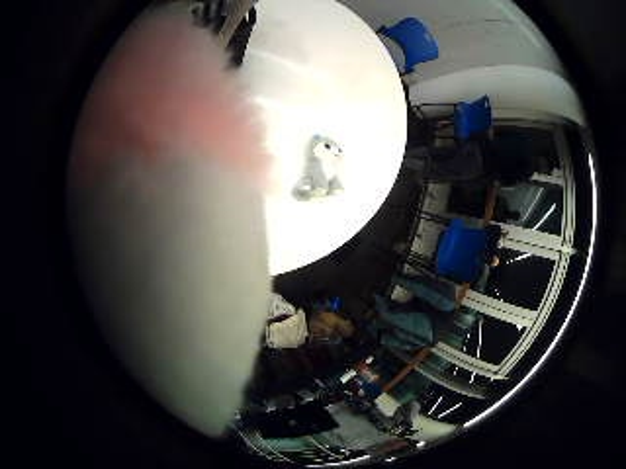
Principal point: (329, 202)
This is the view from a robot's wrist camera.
- Which of point (315, 319) and point (366, 81) is the camera farther from?
= point (315, 319)
- Which of point (329, 206) and point (372, 255) is the camera farther from?
= point (372, 255)
- Which of point (445, 286) and point (427, 114) is the camera farther from?
= point (427, 114)
- Estimate the distance between the camera and point (304, 69). Use centimetres. No need to be exact. Number only.
= 30
